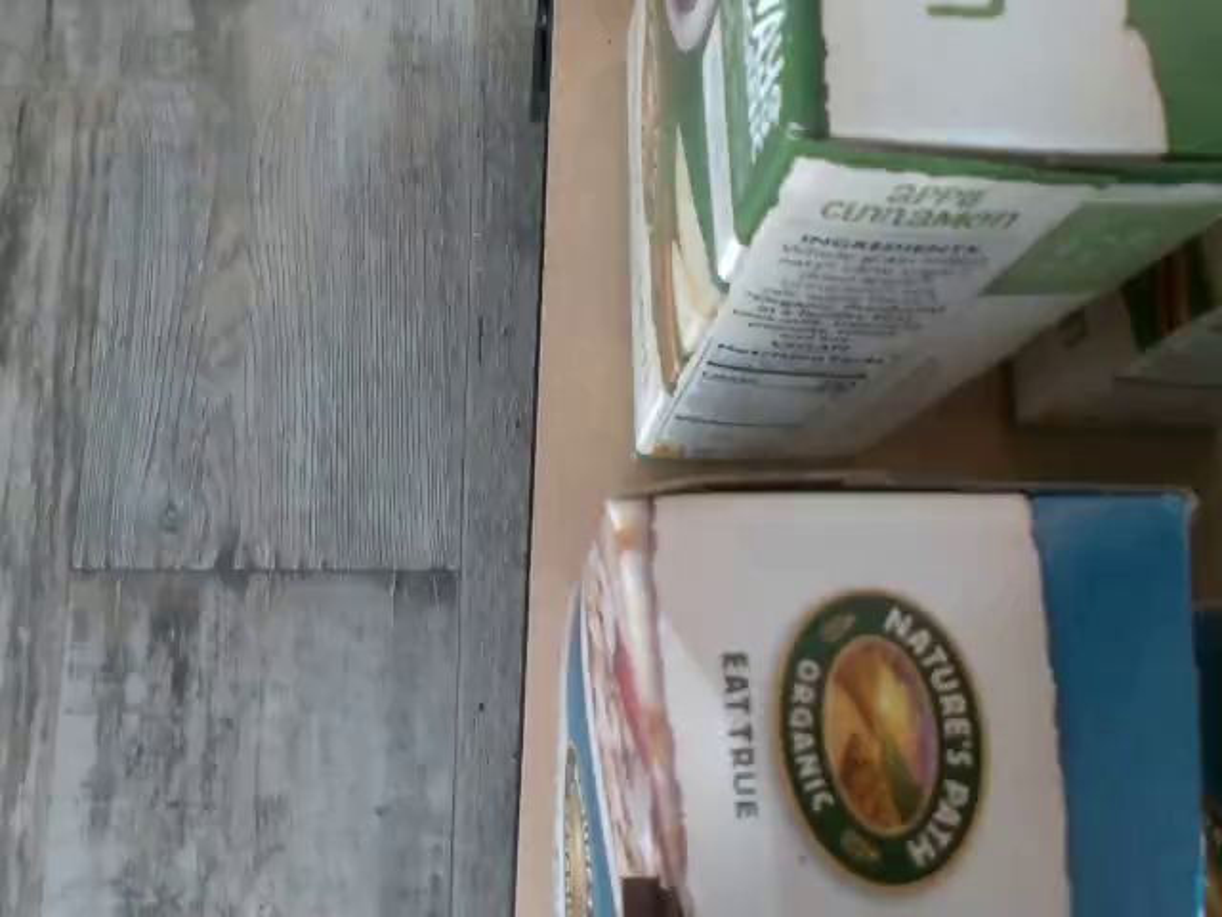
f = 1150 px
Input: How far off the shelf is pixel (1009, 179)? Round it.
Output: 20 cm
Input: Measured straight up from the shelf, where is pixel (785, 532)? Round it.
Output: 20 cm
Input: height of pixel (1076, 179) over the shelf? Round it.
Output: 20 cm
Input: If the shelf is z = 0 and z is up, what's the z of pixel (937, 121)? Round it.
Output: 20 cm
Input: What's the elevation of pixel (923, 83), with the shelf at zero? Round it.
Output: 20 cm
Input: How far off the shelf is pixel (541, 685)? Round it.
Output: 0 cm
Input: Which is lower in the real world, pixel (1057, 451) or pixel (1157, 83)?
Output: Pixel (1057, 451)
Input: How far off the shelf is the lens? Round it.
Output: 33 cm
